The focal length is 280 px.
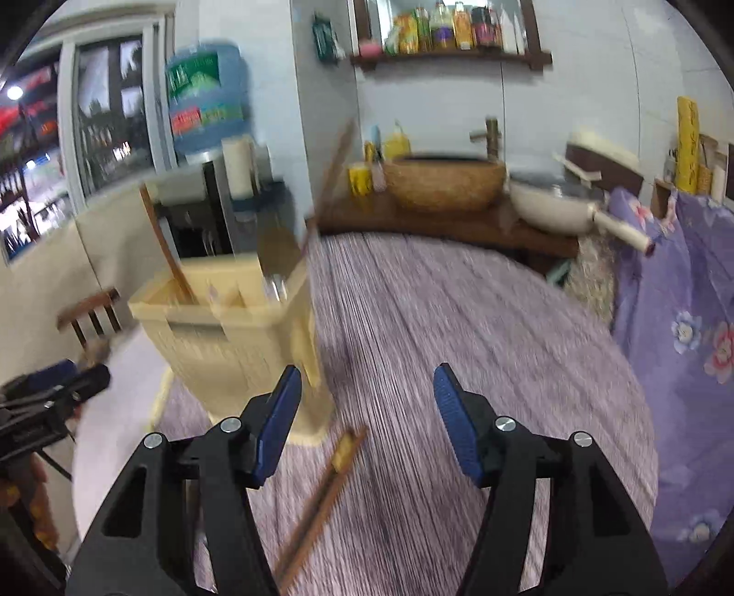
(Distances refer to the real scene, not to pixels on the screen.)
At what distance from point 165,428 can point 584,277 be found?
863mm

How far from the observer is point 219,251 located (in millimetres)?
777

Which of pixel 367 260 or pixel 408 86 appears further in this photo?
pixel 408 86

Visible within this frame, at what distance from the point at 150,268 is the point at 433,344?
3.239ft

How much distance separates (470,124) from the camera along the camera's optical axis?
2.803ft

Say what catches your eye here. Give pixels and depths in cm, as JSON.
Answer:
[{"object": "woven basin", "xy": [445, 188], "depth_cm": 65.2}]

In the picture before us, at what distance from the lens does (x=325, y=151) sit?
2.825 feet

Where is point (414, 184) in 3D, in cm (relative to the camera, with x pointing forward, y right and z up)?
(68.1, 12.5, 29.1)

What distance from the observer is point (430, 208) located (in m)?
0.72

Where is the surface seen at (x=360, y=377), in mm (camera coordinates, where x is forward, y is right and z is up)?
(297, -6, -87)

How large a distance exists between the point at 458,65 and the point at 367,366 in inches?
42.39

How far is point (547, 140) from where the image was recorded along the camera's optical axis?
29.72 inches

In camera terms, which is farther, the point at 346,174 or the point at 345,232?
the point at 346,174

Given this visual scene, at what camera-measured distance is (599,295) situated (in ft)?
1.76

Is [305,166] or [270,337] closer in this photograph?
[270,337]

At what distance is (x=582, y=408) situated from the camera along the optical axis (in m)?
0.21

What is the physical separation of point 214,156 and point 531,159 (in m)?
1.06

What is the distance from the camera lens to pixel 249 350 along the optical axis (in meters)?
0.16
